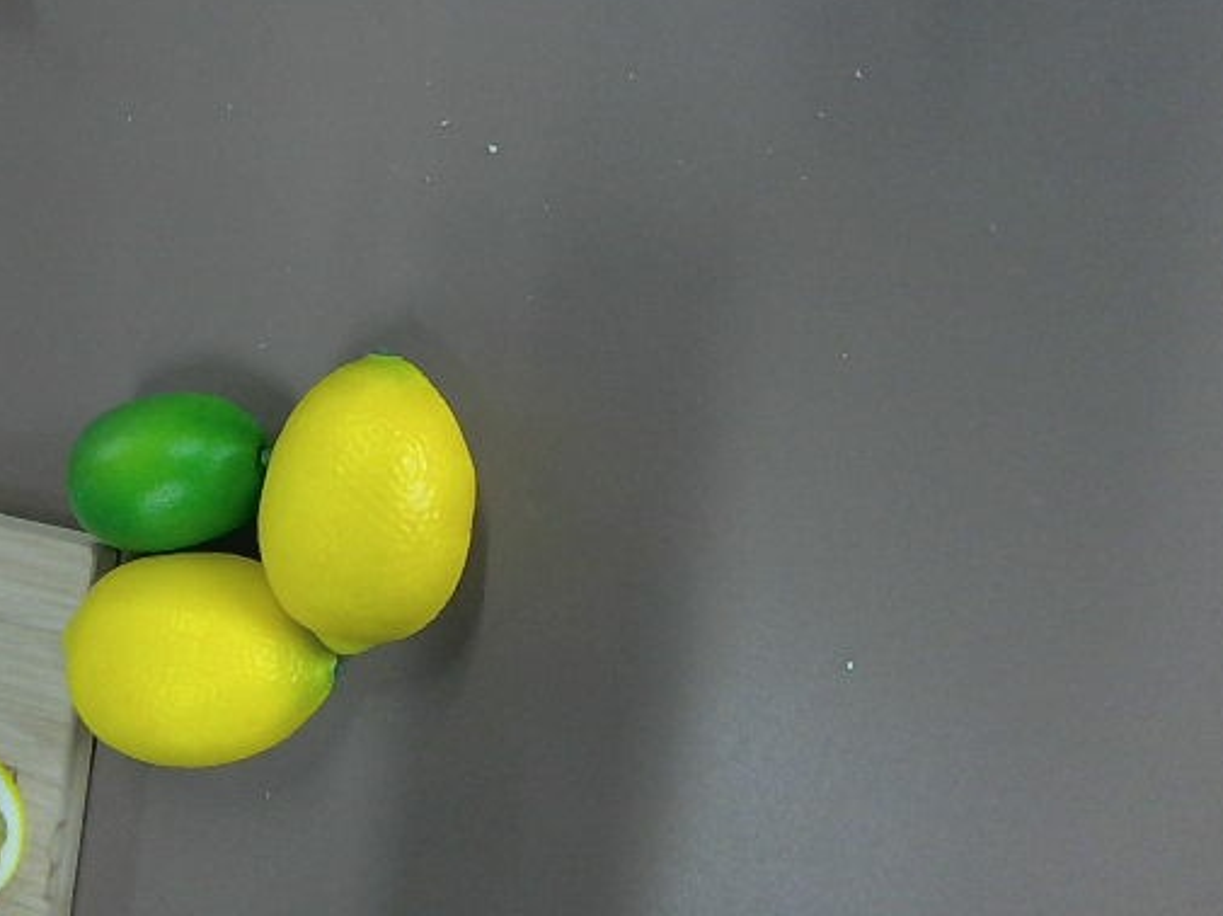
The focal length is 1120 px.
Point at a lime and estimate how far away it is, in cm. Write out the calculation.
Position in the image: (163, 478)
Edges: (167, 393), (167, 551)
Size in pixels = 551 − 393 = 158 px
Real size ≈ 5.1 cm
Distance from the camera = focal length × real size ÷ size in pixels = 1120 × 5.1 ÷ 158 = 36.2 cm
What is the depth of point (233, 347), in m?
0.404
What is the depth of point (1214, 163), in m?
0.321
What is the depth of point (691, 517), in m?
0.358
